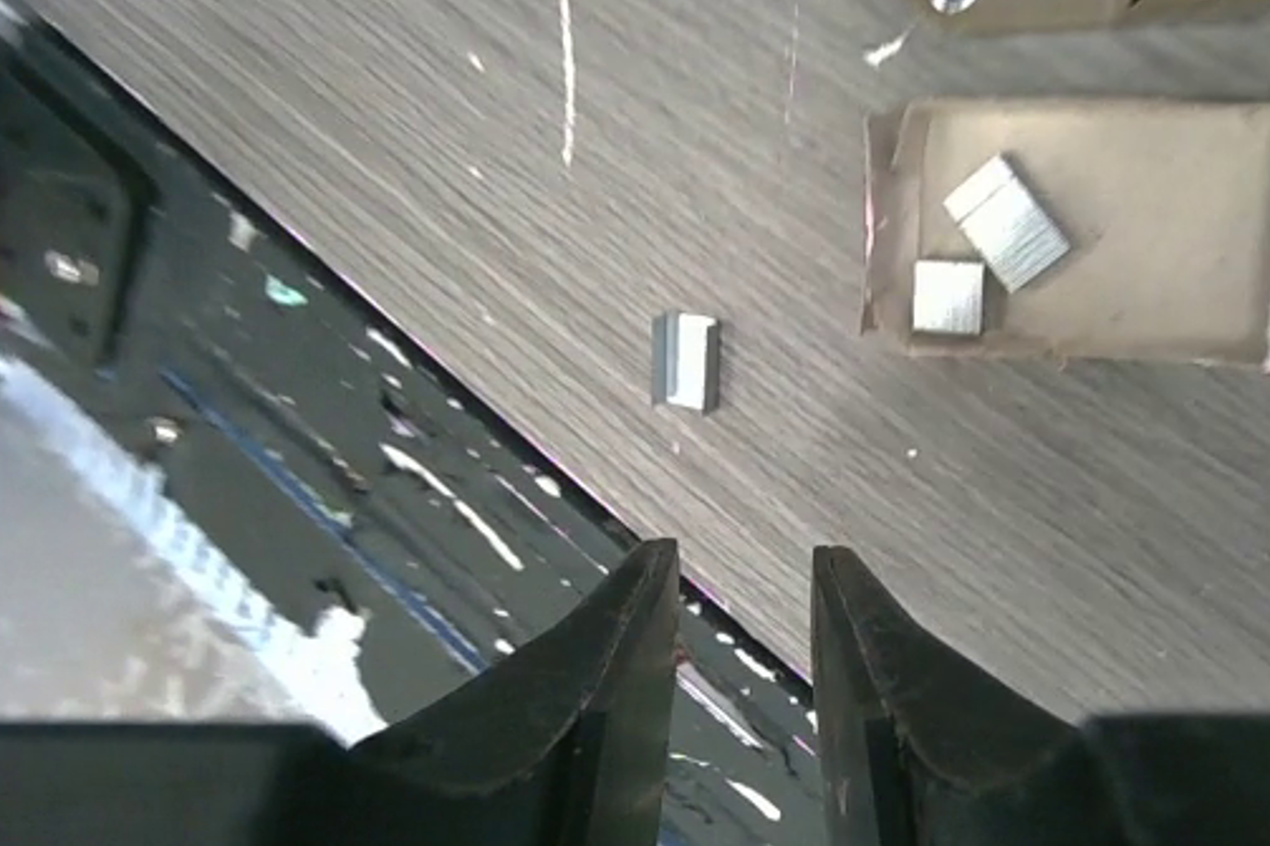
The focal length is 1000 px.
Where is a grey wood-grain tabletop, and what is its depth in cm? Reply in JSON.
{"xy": [344, 36], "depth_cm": 22.7}
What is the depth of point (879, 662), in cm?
9.6
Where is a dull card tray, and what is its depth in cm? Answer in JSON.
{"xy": [1150, 210], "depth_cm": 15.5}
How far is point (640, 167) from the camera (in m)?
0.199
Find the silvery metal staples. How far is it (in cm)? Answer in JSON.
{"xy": [1003, 220], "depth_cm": 16.2}
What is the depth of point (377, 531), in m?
0.265
